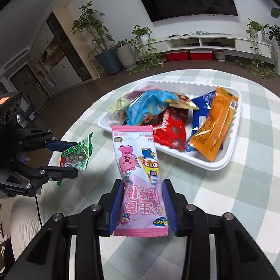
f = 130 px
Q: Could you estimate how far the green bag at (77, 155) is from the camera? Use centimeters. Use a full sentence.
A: In this image, the depth of the green bag at (77, 155) is roughly 17.7 centimeters.
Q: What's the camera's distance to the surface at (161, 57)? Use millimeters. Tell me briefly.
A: The depth of the surface at (161, 57) is 1822 millimeters.
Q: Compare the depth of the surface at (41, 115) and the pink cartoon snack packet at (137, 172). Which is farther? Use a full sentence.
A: From the camera's viewpoint, the farther of the surface at (41, 115) and the pink cartoon snack packet at (137, 172) is the surface at (41, 115).
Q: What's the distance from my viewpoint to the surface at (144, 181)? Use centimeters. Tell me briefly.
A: The surface at (144, 181) sits 11.0 centimeters from the camera.
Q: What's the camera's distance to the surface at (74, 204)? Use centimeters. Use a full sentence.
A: Seen from the camera, the surface at (74, 204) lies at a depth of 21.0 centimeters.
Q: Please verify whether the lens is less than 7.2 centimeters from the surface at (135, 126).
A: no
